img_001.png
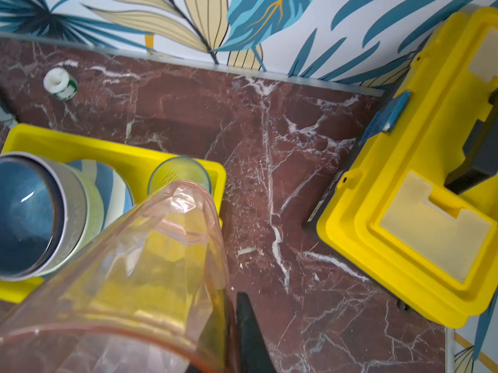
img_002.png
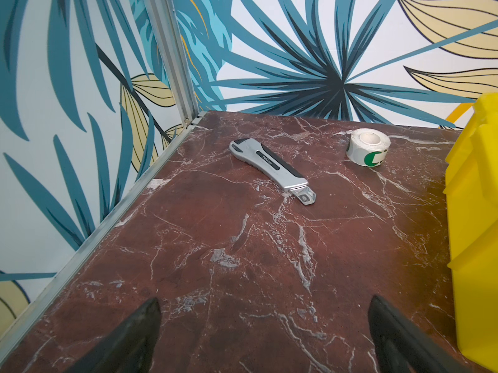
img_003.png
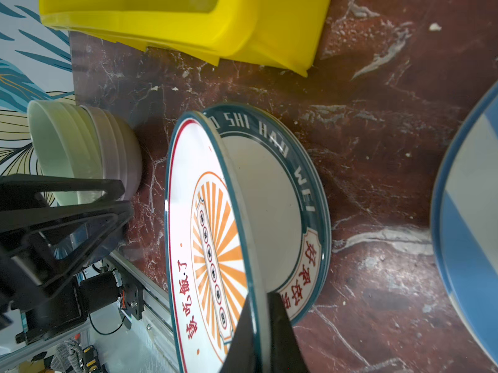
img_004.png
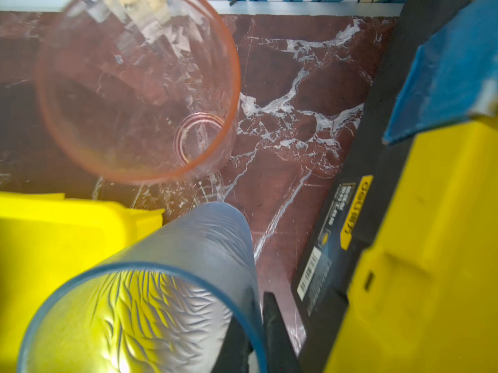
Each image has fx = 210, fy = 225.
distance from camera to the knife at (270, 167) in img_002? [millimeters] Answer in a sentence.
The distance from the camera to the knife at (270, 167) in img_002 is 286 mm.
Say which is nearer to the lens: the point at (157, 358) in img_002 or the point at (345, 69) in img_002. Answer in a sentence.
From the camera's viewpoint, the closer of the point at (157, 358) in img_002 and the point at (345, 69) in img_002 is the point at (157, 358) in img_002.
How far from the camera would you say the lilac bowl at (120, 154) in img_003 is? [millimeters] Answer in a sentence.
The depth of the lilac bowl at (120, 154) in img_003 is 305 mm.
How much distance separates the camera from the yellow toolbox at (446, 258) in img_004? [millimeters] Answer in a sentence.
From the look of it, the yellow toolbox at (446, 258) in img_004 is 72 mm from the camera.
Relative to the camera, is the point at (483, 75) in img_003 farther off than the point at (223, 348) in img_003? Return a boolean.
false
